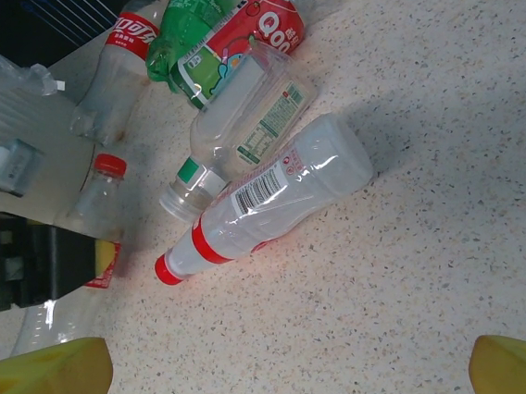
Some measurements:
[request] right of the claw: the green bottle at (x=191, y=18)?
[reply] No
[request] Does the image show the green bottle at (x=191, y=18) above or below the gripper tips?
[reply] Above
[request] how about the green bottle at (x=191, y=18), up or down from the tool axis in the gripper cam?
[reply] Up
